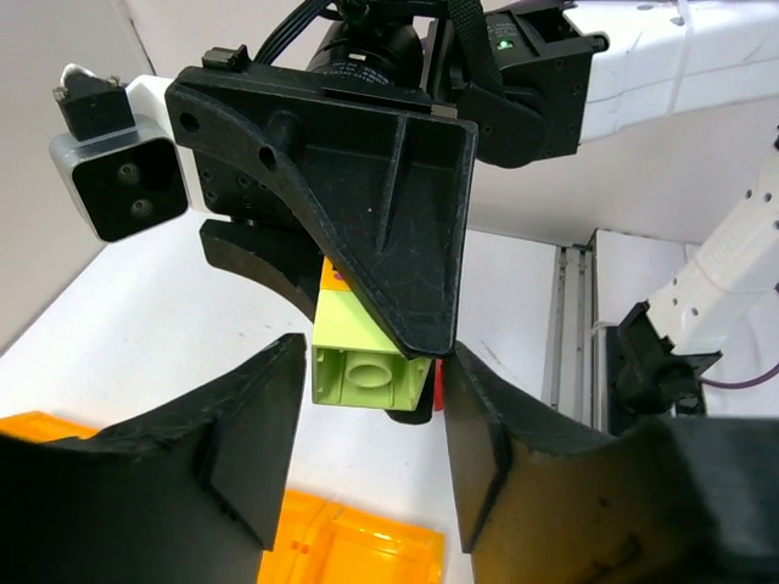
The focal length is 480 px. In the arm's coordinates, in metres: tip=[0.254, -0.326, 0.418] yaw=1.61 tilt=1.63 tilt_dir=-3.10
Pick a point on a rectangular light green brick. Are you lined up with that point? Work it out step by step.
Rectangular light green brick: at (360, 370)
Where the gripper would land, going straight down: (370, 349)
Gap right in the image ≈ -0.003 m
Gap up in the image ≈ -0.005 m
Image right, in the arm's axes = (cos(yaw), sin(yaw)) = (cos(1.61), sin(1.61)) = (-0.039, 0.999)
Image up, in the arm's axes = (-sin(yaw), cos(yaw)) = (-0.999, -0.039)
Move = gap right · image right + gap up · image up = -0.003 · (-0.039, 0.999) + (-0.005) · (-0.999, -0.039) = (0.005, -0.003) m
Target = tip + move = (0.254, -0.326) + (0.005, -0.003) = (0.259, -0.329) m
Distance to move = √(0.005² + (-0.003)²) = 0.006 m
Lined up (within 0.02 m)? 0.006 < 0.02, so yes
